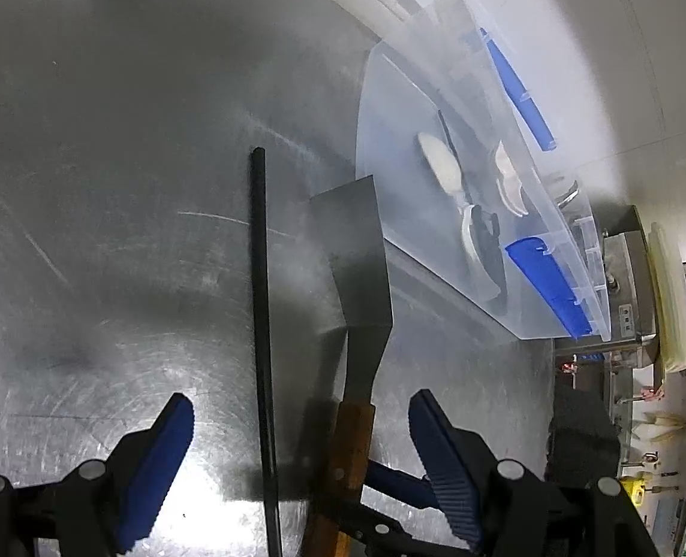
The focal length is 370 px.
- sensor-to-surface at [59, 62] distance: 0.148 meters
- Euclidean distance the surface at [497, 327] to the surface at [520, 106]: 0.306 meters
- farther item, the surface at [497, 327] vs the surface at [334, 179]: The surface at [497, 327]
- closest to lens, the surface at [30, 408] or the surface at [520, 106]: The surface at [30, 408]
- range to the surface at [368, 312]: 0.250 meters
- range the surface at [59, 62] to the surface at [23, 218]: 0.109 meters
